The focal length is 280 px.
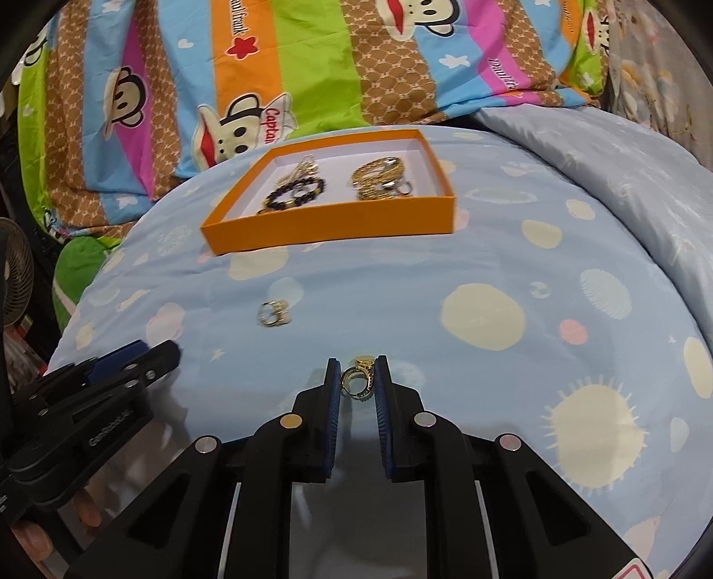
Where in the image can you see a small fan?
(15,276)

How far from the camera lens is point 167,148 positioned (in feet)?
1.507

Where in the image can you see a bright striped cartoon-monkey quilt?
(266,64)

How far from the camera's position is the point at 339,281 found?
0.181 m

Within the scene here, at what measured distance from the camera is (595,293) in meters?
0.137

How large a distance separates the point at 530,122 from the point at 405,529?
1.657 feet

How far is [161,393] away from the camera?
14.0 centimetres

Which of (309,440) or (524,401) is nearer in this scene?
(309,440)

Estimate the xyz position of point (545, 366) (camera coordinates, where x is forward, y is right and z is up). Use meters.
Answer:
(0.116, 0.097, -0.039)

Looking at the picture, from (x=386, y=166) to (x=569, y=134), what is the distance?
0.321 meters

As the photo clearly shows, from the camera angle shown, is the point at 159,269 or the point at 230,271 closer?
the point at 230,271

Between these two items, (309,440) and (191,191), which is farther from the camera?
(191,191)

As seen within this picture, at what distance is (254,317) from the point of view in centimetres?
17.2

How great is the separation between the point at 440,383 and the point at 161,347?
0.545 feet

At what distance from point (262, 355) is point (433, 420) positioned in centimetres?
10.9

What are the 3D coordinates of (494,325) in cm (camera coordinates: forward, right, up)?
(13.8, 7.6, -1.9)

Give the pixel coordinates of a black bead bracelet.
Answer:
[293, 195]

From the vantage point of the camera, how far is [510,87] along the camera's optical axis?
0.406 m

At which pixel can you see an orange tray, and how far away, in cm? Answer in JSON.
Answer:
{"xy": [329, 224], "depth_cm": 20.3}

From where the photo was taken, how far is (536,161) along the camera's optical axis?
29.3 cm

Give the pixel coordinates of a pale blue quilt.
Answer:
(603, 177)

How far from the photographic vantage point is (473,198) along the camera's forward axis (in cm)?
23.0

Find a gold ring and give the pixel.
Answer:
(274,313)
